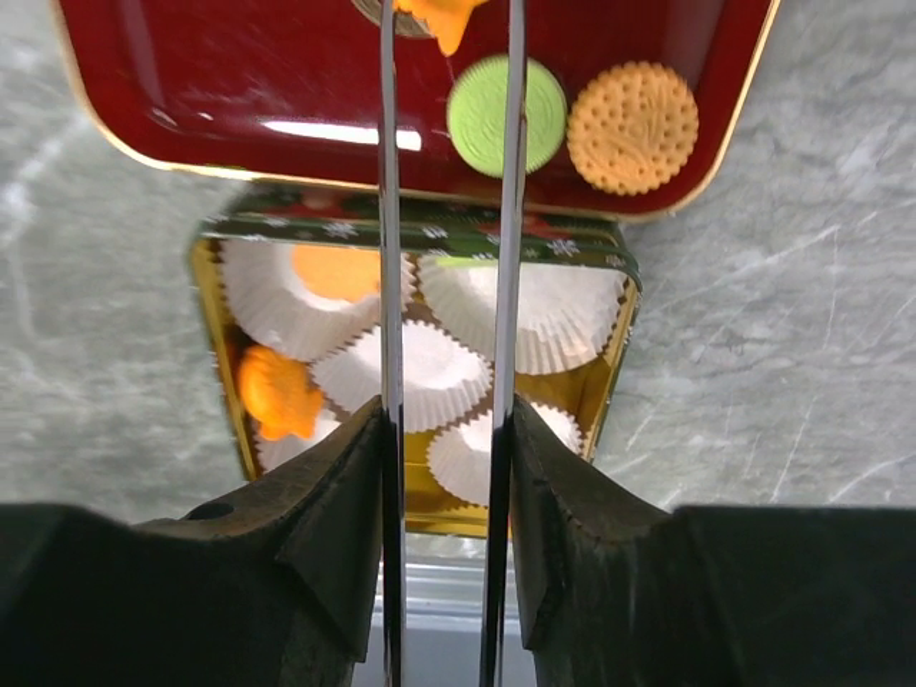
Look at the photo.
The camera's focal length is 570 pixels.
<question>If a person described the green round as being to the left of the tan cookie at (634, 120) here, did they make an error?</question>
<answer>no</answer>
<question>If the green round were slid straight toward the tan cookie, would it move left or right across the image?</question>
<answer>right</answer>
